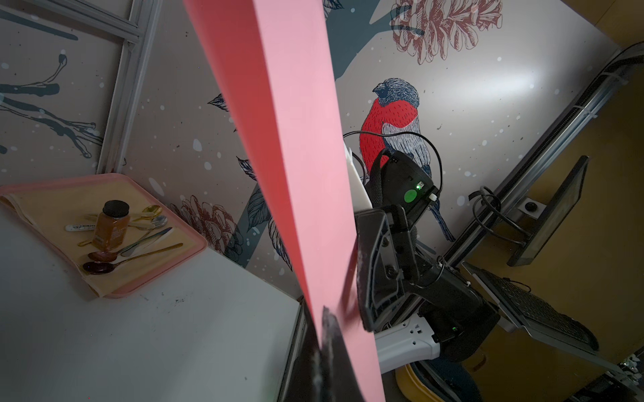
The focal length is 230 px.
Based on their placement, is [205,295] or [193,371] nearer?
[193,371]

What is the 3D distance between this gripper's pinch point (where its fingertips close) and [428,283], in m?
0.265

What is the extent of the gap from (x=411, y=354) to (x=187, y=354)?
42.6 centimetres

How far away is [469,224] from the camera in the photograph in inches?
25.04

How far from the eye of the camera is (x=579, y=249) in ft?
2.163

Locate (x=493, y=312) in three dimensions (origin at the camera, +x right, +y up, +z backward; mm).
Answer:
(281, -176, -365)

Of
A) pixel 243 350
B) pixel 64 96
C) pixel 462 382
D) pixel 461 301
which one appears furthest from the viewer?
pixel 462 382

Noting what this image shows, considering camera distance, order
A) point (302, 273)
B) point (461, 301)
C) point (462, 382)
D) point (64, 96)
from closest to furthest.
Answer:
point (302, 273) → point (461, 301) → point (64, 96) → point (462, 382)

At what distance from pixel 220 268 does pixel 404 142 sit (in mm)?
611

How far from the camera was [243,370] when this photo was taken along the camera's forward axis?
0.474m

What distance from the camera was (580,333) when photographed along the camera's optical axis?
23.52 inches

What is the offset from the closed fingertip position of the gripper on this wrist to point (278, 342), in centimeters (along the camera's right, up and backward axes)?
(-10.4, -29.3, -47.0)

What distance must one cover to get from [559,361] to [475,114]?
83.9 centimetres

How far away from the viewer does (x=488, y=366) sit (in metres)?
0.745

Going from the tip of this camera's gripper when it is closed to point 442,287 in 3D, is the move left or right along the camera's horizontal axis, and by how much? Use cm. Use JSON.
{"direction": "right", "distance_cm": 17.5}

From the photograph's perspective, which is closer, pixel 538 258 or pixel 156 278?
pixel 156 278

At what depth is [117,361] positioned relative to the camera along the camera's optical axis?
383 millimetres

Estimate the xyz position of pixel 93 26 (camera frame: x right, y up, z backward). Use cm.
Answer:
(-50.8, 35.7, -50.3)

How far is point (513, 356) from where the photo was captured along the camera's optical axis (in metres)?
0.731

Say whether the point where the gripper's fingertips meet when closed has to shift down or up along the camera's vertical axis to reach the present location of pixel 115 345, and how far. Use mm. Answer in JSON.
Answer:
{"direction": "down", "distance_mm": 197}

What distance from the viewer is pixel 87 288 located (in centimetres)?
44.4

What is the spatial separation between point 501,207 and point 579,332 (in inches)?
14.90

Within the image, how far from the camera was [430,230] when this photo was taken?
66.1 cm

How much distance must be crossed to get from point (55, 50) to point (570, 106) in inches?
45.99

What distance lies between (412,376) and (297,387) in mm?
710

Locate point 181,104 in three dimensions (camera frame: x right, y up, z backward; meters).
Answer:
(-0.393, 0.245, -0.640)

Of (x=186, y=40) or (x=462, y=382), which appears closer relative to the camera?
(x=186, y=40)
